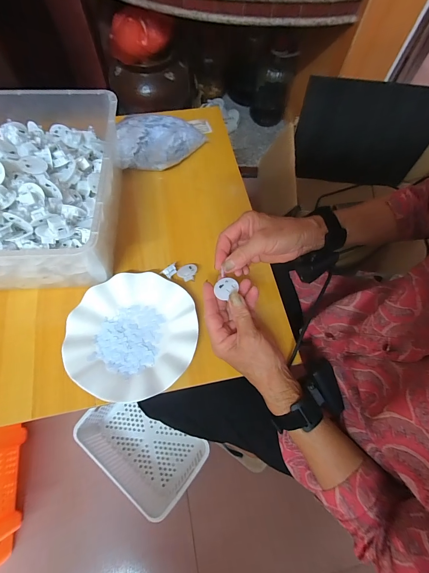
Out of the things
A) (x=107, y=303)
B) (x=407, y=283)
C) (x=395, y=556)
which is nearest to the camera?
(x=395, y=556)

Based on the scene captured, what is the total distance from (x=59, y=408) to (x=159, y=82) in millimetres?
1121

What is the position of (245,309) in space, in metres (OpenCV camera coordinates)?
(0.039, 0.029, 0.344)

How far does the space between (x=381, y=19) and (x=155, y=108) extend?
740 mm

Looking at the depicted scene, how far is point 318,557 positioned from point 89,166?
3.616 feet

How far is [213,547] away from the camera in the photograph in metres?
0.788

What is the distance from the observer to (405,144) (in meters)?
0.728

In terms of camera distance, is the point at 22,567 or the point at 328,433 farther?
the point at 22,567

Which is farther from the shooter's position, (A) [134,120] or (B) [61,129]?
(A) [134,120]

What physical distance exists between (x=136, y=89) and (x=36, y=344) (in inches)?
39.46

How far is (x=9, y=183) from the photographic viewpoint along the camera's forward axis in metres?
0.346

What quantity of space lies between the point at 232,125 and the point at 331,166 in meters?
0.631

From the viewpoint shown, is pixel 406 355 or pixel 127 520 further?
pixel 127 520

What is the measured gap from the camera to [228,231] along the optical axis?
0.365 metres

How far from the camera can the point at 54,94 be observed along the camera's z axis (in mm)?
430

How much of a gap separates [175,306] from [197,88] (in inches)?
50.44

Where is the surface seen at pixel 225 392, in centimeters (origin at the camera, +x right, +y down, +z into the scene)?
(1.7, 15.9, 41.4)

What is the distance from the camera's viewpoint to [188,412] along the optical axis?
1.512 feet

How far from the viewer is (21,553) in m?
0.809

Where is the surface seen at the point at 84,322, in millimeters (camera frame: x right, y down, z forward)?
(-192, 53, 406)

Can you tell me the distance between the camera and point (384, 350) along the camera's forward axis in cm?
33.4

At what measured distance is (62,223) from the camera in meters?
0.339

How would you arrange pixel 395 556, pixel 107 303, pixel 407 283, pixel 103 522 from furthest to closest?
pixel 103 522, pixel 107 303, pixel 407 283, pixel 395 556
